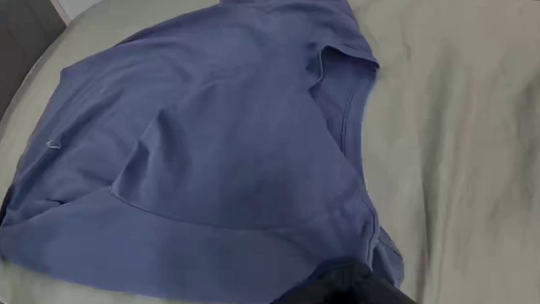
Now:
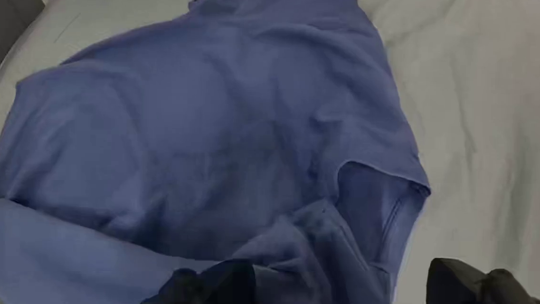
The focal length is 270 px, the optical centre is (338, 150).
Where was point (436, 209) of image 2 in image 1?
[385, 79]
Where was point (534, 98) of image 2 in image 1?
[460, 28]
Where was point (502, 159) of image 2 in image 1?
[432, 56]
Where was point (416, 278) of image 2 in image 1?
[376, 113]
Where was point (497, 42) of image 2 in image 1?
[434, 2]
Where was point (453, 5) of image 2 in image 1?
out of view
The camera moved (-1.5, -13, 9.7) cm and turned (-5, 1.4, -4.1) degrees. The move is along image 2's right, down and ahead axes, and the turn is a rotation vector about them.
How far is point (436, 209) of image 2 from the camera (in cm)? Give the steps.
In image 1: (385, 79)
Lens distortion: small
Corrected for the turn = (385, 79) rotated by (5, -1.4, 4.1) degrees = (385, 57)
Disparity in y = 57 - 209 = -152 px
Pixels from centre = 57 - 150 = -93 px
Depth = (focal length * move down - pixels from centre * move ahead) / disparity = (270 * (-13) - (-93) * 9.7) / (-152) = (-3510 - (-902.1)) / (-152) = -2607.9 / (-152) = 17.2 cm
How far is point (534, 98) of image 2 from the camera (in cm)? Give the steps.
In image 1: (460, 28)
Lens distortion: too large to triangulate
Depth ≈ 20.6 cm
